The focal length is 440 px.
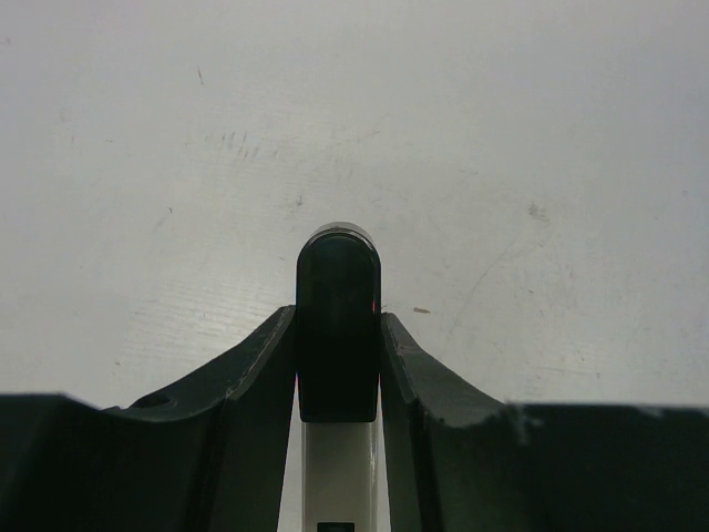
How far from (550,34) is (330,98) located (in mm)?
218

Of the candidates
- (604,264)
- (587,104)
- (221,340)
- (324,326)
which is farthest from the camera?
(587,104)

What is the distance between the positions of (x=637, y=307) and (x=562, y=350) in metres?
0.08

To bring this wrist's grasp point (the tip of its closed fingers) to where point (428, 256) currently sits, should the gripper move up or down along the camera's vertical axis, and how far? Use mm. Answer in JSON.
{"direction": "up", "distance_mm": 28}

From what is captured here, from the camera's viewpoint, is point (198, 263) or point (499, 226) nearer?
point (198, 263)

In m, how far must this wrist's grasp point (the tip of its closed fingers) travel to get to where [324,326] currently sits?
0.03

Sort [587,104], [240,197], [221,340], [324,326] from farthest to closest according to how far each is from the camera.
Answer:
[587,104]
[240,197]
[221,340]
[324,326]

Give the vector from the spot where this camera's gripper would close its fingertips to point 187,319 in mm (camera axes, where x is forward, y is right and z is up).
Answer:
(159, -112, -18)

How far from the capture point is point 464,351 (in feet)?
1.07

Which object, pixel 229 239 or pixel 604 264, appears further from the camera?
pixel 604 264

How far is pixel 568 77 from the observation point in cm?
39.0

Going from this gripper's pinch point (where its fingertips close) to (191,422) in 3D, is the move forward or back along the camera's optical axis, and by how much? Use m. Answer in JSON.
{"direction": "back", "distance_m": 0.117}

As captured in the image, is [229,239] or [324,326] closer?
[324,326]

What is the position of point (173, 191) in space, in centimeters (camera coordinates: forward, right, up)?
(32.8, -13.5, 6.0)

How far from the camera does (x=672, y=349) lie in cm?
34.4

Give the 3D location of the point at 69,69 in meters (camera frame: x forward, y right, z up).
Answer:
(0.339, -0.223, 0.159)

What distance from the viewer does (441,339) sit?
12.82 inches

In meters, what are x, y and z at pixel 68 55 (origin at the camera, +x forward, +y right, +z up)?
(0.341, -0.225, 0.170)

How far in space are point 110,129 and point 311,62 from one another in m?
0.17

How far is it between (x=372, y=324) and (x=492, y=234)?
0.783 ft

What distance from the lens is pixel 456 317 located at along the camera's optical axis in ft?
1.08

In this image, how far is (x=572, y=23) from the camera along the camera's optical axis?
1.325 feet

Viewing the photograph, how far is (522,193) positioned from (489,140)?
0.05 meters

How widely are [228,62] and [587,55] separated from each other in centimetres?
32.3

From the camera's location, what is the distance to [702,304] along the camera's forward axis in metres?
0.36

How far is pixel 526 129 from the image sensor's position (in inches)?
14.69

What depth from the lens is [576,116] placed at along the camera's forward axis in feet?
1.25
